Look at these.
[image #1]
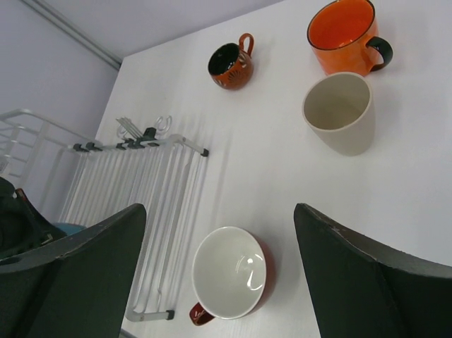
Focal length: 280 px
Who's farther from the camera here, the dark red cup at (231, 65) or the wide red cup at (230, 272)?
The dark red cup.
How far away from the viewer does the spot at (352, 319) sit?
~8.3 cm.
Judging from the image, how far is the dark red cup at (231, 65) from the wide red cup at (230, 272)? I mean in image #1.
~38.9 cm.
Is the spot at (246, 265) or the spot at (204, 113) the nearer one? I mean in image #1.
The spot at (246, 265).
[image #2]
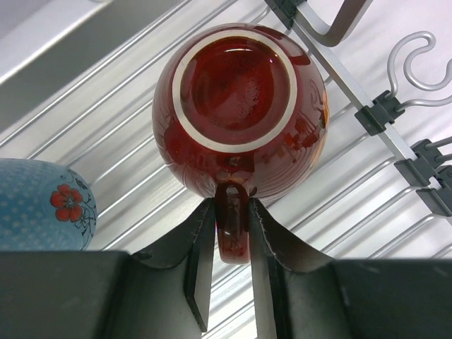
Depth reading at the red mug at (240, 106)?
~12.7 cm.
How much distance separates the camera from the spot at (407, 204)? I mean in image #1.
~33.1 cm.
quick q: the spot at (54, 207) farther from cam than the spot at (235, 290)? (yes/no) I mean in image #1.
Yes.
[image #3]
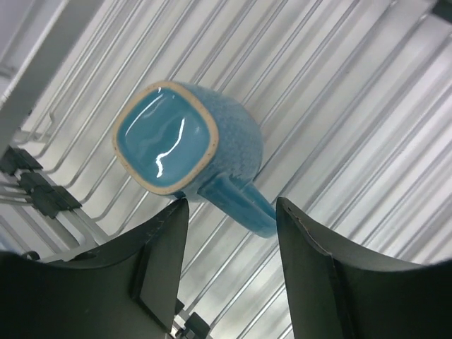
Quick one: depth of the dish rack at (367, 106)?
~24.6 cm.
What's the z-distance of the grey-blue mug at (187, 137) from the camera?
~12.9 cm.
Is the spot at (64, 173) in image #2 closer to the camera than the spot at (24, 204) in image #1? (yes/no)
Yes.
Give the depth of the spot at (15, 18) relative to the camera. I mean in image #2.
~26.7 cm.
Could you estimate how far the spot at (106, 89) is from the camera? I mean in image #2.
~25.8 cm.
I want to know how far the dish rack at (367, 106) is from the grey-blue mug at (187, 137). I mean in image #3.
~18.9 cm.
